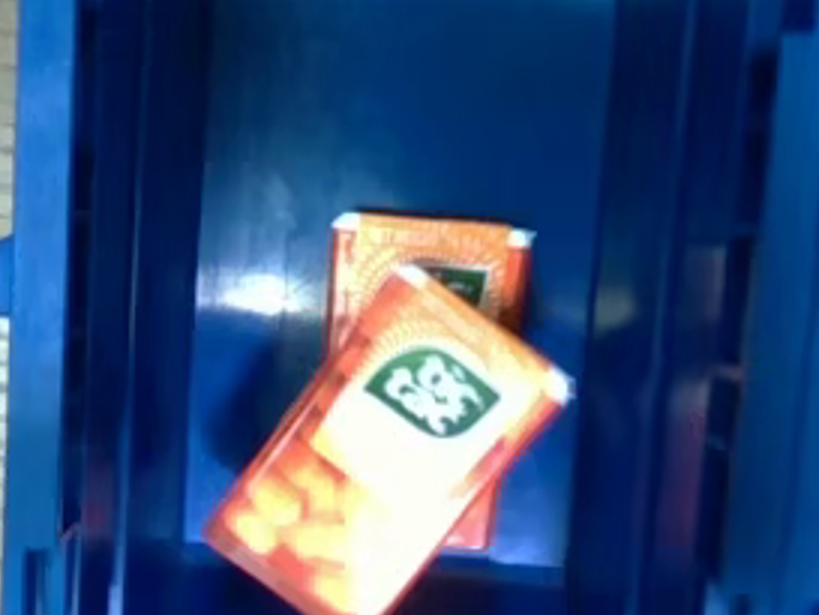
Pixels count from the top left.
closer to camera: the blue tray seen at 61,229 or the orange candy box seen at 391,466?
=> blue tray
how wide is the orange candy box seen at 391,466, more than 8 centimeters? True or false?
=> False
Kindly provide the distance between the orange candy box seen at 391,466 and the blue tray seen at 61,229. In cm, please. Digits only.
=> 6.8
